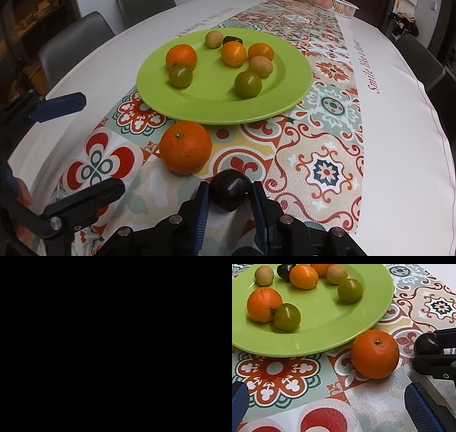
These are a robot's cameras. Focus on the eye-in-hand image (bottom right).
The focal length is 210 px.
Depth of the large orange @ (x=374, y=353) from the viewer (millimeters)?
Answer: It's roughly 149 mm from the lens.
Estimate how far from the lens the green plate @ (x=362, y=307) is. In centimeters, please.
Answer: About 21.0 cm.
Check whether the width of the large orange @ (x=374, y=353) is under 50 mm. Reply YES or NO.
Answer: YES
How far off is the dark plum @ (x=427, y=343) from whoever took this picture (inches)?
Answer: About 6.2 in.
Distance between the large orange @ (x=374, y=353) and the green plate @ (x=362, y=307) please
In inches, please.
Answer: About 2.9 in apart.
